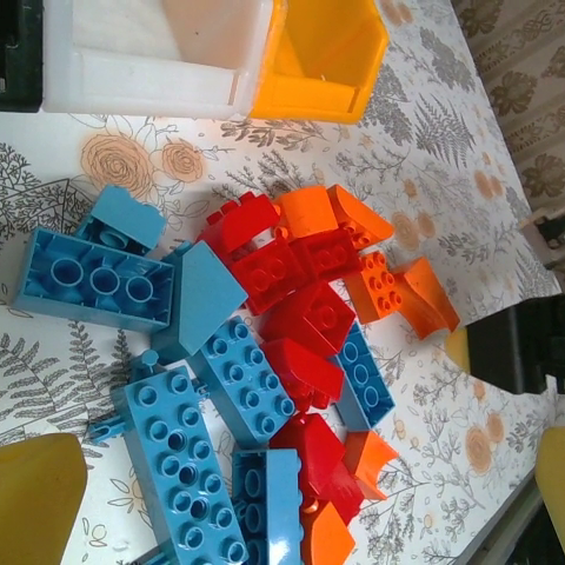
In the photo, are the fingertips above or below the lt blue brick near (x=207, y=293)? The fingertips appear below the lt blue brick near (x=207, y=293) in the photo.
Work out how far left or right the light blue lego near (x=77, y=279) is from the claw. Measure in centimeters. Looks like 10.0cm to the left.
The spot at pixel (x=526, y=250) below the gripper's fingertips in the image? No.
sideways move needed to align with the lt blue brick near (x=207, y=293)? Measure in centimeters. 4.9cm to the left, approximately.
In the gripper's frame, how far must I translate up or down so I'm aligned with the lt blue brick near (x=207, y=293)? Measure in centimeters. Shift 3.2cm down.
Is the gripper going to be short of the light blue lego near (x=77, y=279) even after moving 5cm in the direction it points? yes
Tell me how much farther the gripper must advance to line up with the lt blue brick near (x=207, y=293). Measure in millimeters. About 132mm.
